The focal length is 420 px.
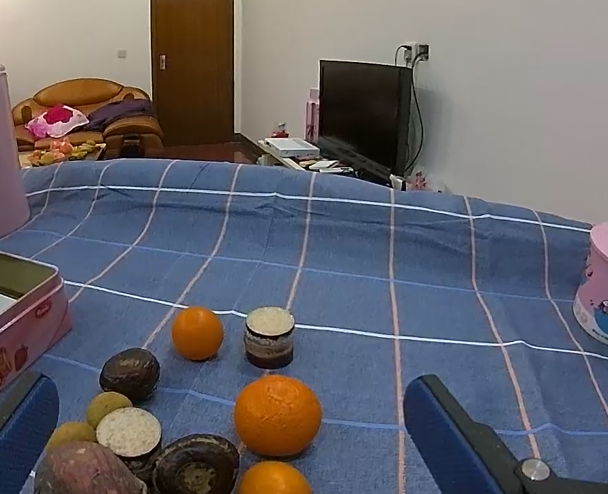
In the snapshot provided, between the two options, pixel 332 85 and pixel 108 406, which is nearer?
pixel 108 406

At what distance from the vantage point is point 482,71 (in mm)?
1308

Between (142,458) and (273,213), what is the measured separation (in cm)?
31.5

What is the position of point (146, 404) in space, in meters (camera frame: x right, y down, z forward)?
(-0.093, 0.097, 0.228)

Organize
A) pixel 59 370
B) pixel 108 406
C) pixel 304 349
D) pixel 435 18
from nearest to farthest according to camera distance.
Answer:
pixel 108 406 → pixel 59 370 → pixel 304 349 → pixel 435 18

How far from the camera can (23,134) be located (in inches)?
112.57

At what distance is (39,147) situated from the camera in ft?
8.649

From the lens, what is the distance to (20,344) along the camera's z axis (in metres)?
0.230

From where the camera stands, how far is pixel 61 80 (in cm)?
349.3

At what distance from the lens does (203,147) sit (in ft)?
13.932

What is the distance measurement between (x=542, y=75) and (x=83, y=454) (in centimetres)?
139.2

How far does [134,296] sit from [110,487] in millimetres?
217

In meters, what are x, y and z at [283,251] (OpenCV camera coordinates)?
(-0.021, 0.005, 0.426)

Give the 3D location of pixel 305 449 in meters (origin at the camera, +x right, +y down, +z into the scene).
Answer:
(0.004, 0.112, 0.213)

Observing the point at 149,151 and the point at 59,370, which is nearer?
the point at 59,370

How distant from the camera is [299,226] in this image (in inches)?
17.41

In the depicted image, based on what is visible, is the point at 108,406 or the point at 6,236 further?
the point at 6,236

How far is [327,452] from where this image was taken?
0.697 feet

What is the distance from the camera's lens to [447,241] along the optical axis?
1.387 ft

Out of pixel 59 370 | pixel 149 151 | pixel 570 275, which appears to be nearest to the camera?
pixel 59 370

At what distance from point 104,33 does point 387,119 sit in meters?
3.388

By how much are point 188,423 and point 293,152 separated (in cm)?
206.7

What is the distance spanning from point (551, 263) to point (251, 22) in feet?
13.373
